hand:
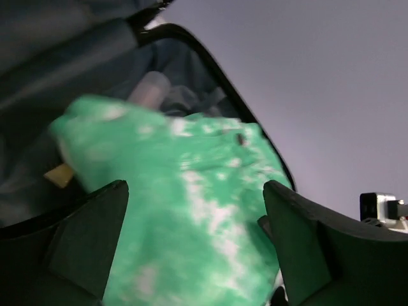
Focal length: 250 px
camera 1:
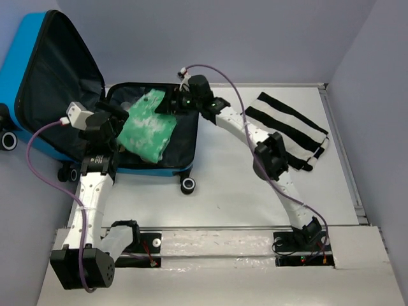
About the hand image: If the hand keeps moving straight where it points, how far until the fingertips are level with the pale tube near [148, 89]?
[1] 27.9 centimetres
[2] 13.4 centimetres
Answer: 1
